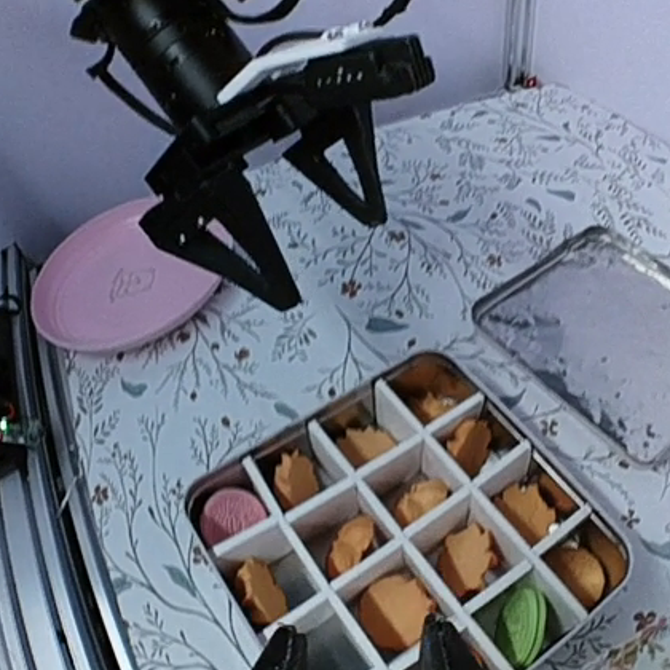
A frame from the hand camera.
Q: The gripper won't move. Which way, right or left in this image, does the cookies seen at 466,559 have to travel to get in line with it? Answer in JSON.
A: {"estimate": "left"}
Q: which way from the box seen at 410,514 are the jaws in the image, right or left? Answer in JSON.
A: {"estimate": "left"}
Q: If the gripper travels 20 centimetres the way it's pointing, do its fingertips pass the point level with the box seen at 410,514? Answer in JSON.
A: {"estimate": true}
